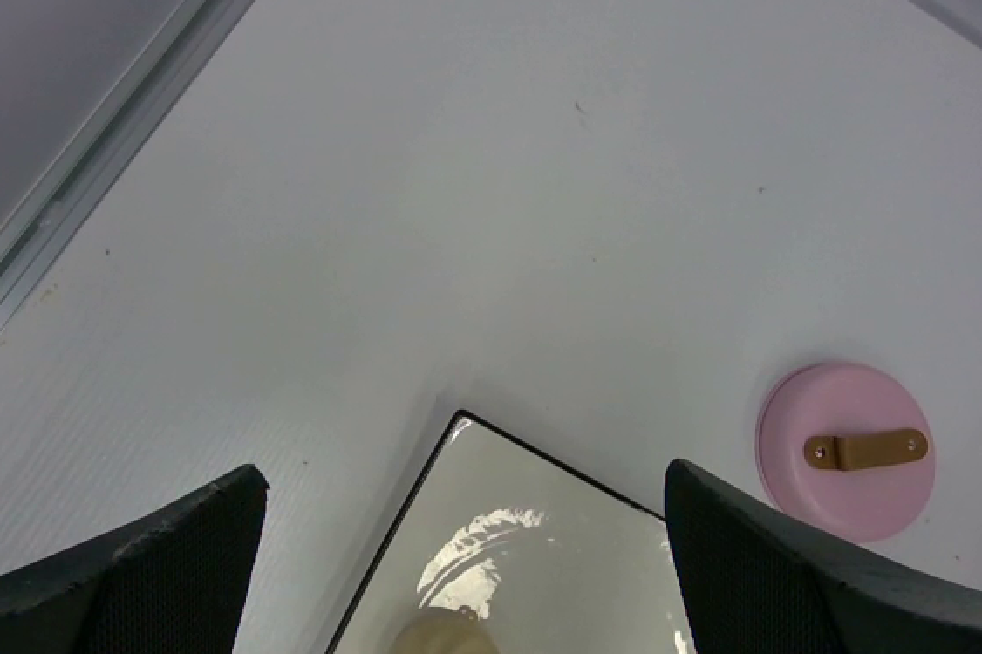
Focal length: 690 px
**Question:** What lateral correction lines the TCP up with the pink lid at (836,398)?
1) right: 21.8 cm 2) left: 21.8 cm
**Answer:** 1

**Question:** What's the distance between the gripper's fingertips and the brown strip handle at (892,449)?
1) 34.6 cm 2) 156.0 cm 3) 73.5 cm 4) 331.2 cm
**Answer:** 1

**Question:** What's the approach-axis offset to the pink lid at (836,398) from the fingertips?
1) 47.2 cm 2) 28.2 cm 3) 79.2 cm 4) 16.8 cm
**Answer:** 4

